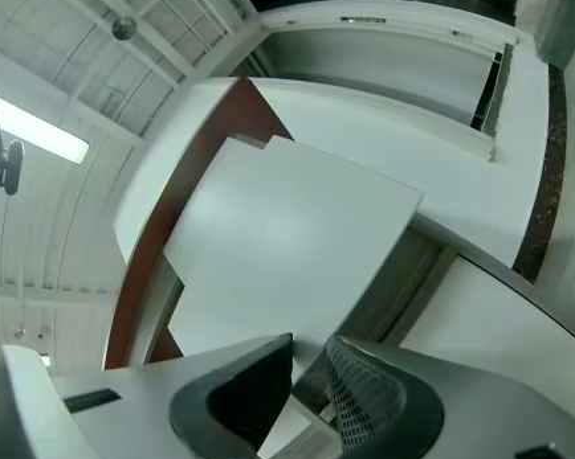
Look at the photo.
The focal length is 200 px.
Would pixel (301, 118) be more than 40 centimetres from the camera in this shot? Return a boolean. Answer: True
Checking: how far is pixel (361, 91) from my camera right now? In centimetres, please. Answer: 70.6 centimetres.
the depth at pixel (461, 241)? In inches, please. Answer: 5.2 inches.
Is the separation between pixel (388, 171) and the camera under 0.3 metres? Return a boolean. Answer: False
